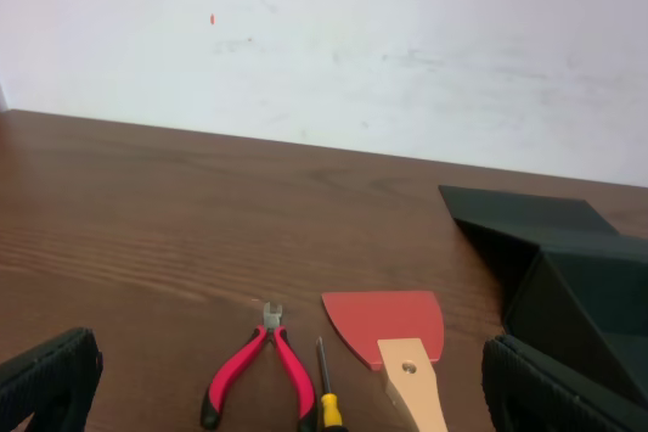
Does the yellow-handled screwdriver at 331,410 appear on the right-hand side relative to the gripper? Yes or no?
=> Yes.
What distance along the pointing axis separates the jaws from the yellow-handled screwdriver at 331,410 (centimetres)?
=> 9.5
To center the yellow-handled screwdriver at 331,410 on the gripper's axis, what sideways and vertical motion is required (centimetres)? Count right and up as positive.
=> (2.4, -14.6)
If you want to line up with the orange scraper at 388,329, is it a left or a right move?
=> right
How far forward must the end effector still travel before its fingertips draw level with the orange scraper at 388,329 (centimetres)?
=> 16.3
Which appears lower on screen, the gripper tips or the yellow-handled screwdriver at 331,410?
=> The yellow-handled screwdriver at 331,410.
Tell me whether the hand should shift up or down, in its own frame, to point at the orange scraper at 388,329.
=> down
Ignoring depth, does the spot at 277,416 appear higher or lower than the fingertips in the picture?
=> Lower.
